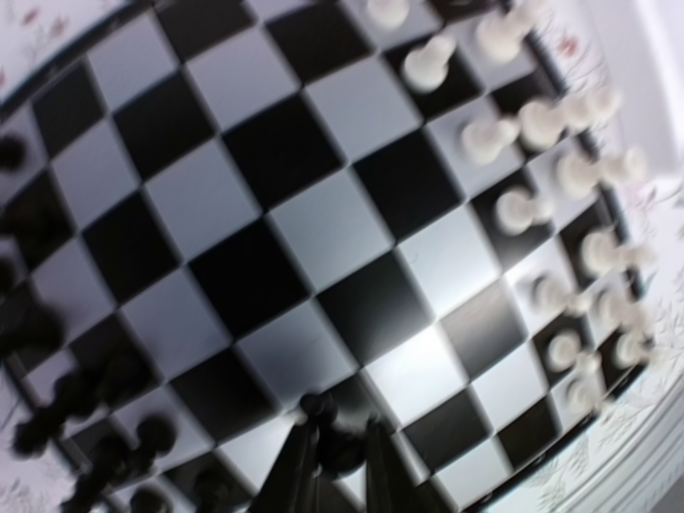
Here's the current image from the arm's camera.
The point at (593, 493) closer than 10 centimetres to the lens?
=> no
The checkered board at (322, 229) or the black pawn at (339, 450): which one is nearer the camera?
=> the black pawn
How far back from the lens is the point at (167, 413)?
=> 11.7 centimetres
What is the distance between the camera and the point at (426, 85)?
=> 11.8 centimetres
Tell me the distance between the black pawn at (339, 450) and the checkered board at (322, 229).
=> 6.9 centimetres
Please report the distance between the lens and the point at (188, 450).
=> 11.9 centimetres
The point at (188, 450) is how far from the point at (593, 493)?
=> 25.3 centimetres
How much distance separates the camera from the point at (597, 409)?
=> 12.1 centimetres
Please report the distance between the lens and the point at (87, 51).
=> 10.5 centimetres
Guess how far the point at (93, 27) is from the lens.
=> 10.5 centimetres
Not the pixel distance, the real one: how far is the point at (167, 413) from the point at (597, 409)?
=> 17.7 centimetres
